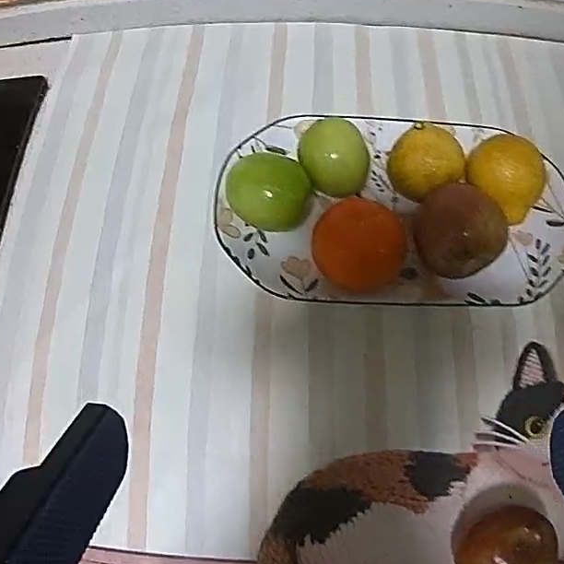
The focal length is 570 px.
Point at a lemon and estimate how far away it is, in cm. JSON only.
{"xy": [508, 169], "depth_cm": 39.2}
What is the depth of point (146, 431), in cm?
35.9
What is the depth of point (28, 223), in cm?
42.2
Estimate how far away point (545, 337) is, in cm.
40.4
